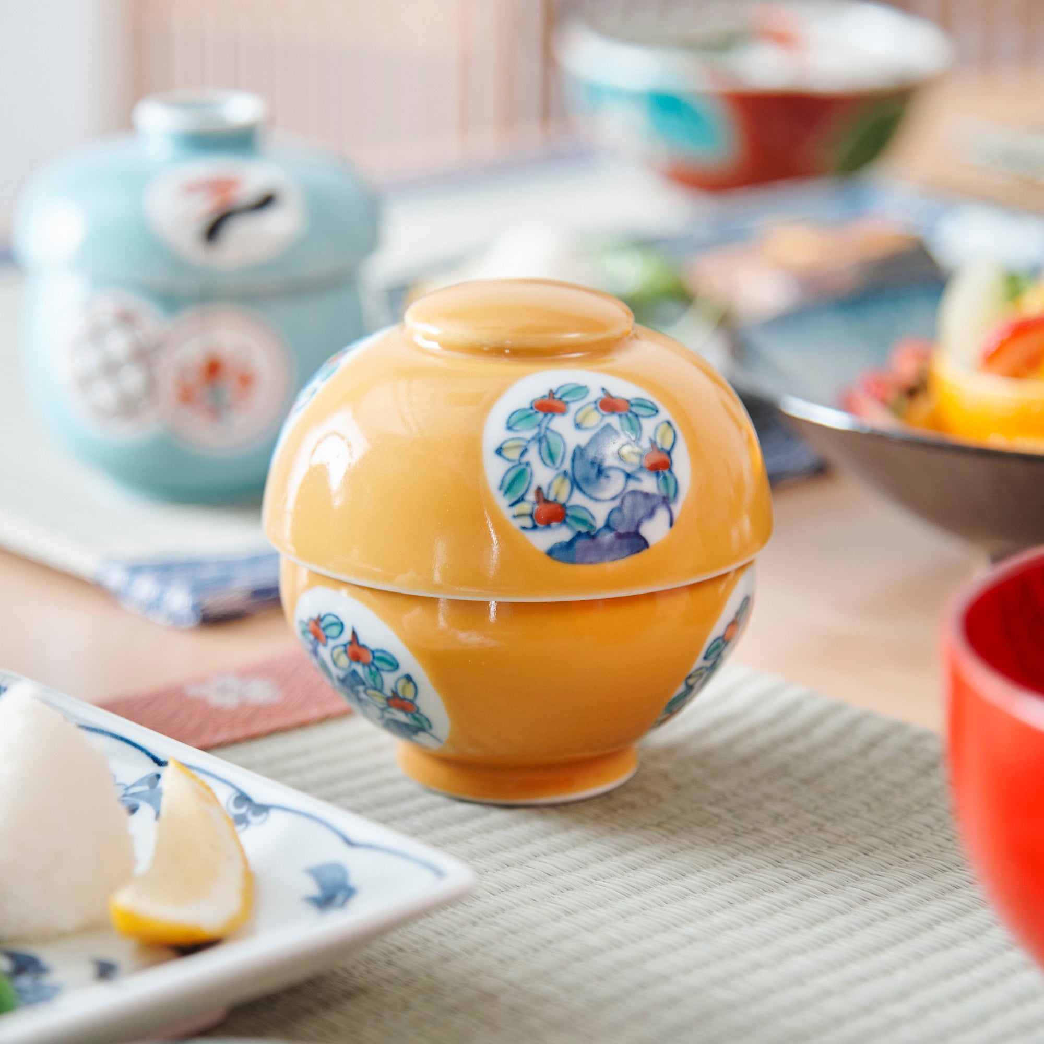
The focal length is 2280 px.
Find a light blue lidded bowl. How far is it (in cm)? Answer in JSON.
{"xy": [188, 291], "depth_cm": 57.6}
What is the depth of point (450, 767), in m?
0.442
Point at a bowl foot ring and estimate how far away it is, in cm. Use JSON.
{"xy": [519, 776], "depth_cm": 43.7}
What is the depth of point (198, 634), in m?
0.520
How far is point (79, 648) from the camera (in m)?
0.505
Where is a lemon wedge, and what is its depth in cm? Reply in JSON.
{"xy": [188, 872], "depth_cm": 36.5}
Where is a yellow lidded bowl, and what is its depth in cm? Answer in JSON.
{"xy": [519, 534], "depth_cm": 40.3}
